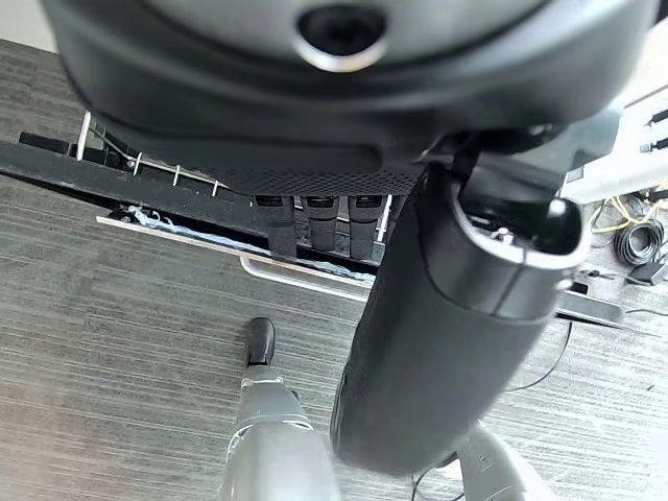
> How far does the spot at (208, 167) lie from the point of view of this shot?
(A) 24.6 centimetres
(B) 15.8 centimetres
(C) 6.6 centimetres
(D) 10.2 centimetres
C
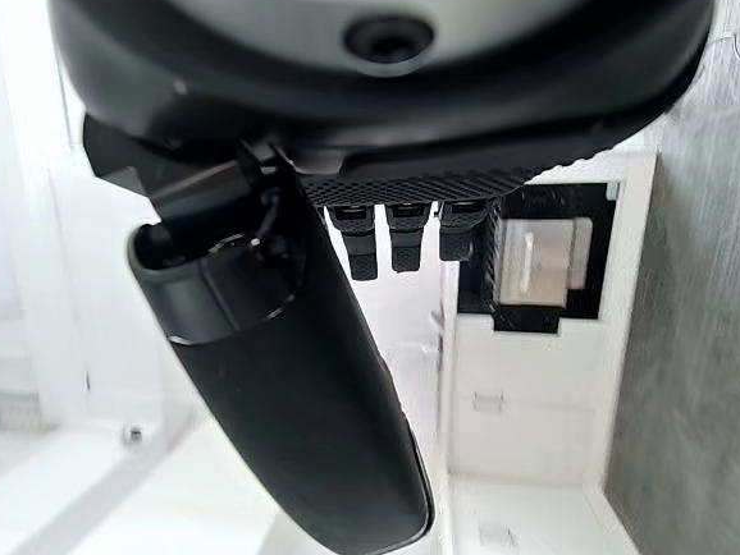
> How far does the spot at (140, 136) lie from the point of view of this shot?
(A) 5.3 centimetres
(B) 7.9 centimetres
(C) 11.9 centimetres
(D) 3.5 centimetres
A
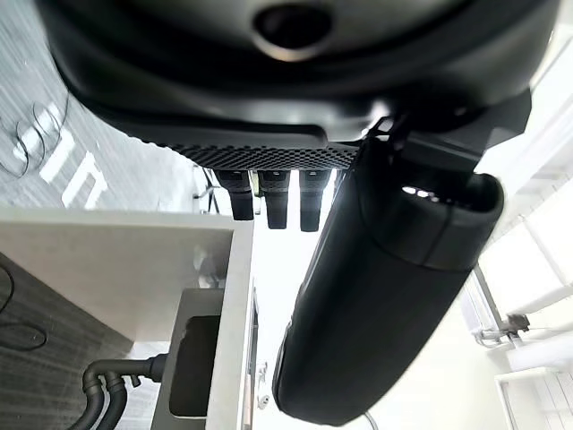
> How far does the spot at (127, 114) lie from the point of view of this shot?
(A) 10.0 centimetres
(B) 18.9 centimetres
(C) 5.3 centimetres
C
